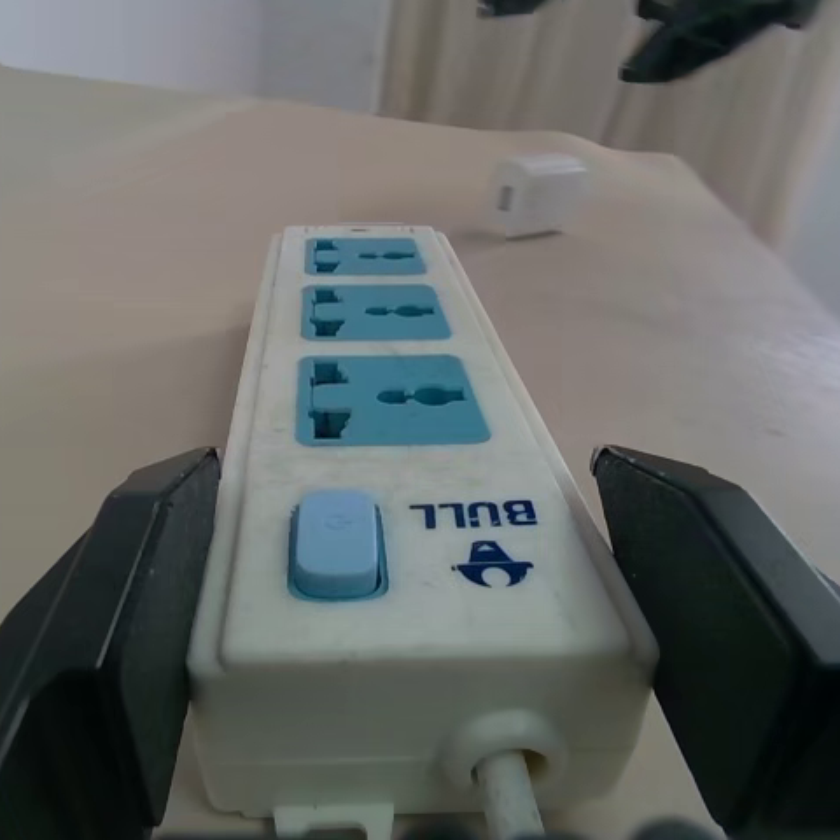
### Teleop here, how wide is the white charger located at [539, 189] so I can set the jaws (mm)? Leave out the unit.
38

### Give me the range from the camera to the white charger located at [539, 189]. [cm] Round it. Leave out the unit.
34

